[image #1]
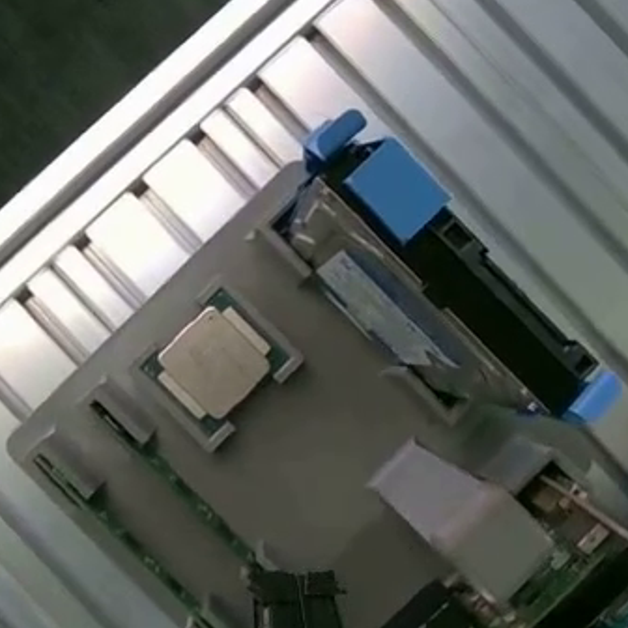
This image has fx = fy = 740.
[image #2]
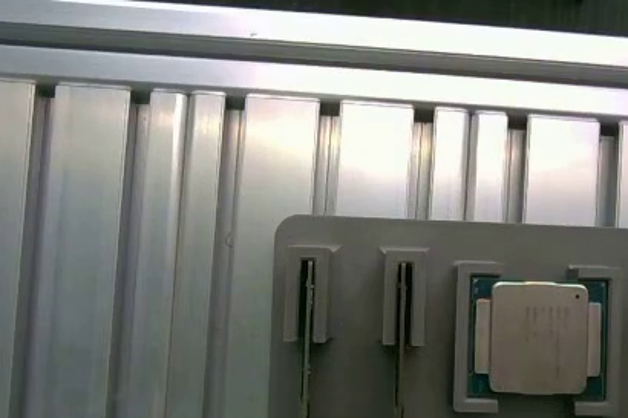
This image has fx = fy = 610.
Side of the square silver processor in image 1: left.
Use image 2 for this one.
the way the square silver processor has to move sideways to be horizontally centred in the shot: left.
